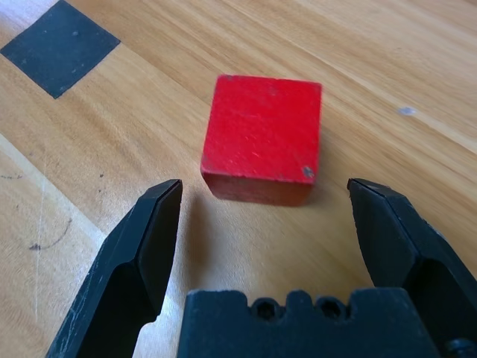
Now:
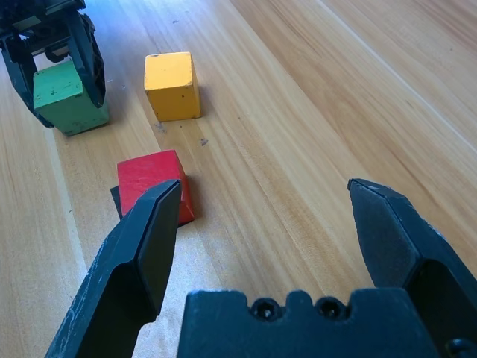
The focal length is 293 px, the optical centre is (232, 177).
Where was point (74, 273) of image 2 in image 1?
[20, 155]
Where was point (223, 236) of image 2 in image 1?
[185, 49]
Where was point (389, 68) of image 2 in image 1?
out of view
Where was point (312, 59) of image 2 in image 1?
out of view
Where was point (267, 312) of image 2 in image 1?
on the gripper
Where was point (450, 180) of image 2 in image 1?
out of view
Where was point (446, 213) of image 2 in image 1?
out of view
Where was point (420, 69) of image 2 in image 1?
out of view
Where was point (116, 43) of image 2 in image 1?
out of view
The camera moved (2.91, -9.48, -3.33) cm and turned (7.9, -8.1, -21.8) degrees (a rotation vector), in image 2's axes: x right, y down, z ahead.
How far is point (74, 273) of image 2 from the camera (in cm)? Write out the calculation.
In image 1: (20, 155)
Lens distortion: small
Without the rotation = (20, 155) rotated by (-7.9, 8.1, 21.8) degrees = (93, 132)
Shift in y = 132 - 273 = -141 px
Pixels from centre = 132 - 177 = -45 px
Depth = (focal length * move down - pixels from centre * move ahead) / shift = (293 * (-9.48) - (-45) * (-3.33)) / (-141) = (-2777.64 - 149.85) / (-141) = -2927.49 / (-141) = 20.8 cm
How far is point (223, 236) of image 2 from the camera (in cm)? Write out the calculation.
In image 1: (185, 49)
Lens distortion: small
Without the rotation = (185, 49) rotated by (-7.9, 8.1, 21.8) degrees = (268, 94)
Shift in y = 94 - 236 = -142 px
Pixels from centre = 94 - 177 = -83 px
Depth = (focal length * move down - pixels from centre * move ahead) / shift = (293 * (-9.48) - (-83) * (-3.33)) / (-142) = (-2777.64 - 276.39) / (-142) = -3054.03 / (-142) = 21.5 cm
